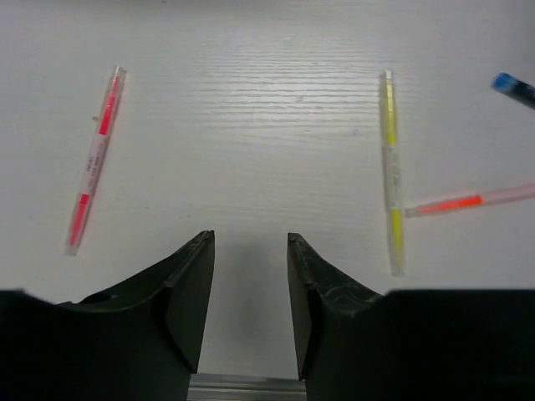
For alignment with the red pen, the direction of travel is left.
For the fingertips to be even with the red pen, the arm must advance 4.5 inches.
